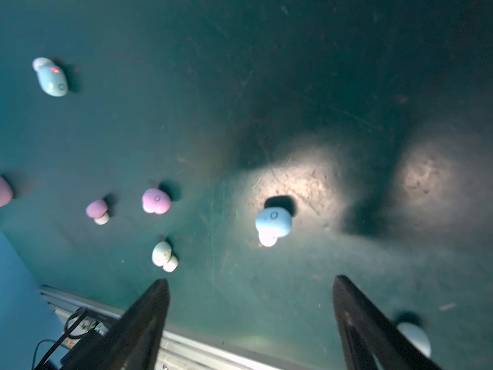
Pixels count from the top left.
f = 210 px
Prompt: Is the whitish-mint earbud @ [163, 255] right of the gripper or left of it?
Response: left

Prompt: At which pixel can you see a pale blue earbud, and how far away, in cm?
Response: [274, 222], 12 cm

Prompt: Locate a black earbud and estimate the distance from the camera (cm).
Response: no black earbud in view

